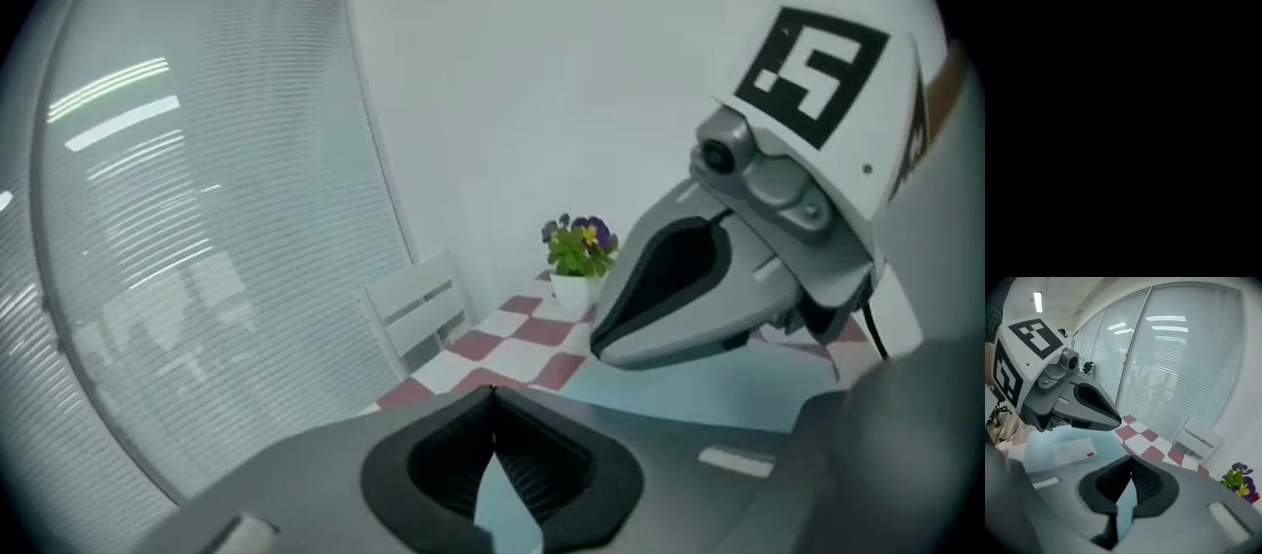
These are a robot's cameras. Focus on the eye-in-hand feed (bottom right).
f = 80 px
Q: What depth does the camera see the white label at pixel x=1074, y=451 at, in cm?
A: 19.3
Q: Straight-line distance, the white label at pixel x=1074, y=451 to pixel x=1062, y=398, in cm?
A: 16.8
Q: From this vantage point, how far off is pixel x=1157, y=394, in cm?
A: 72.1
Q: Distance from pixel x=1144, y=423 to pixel x=1113, y=399, in cm?
A: 59.7
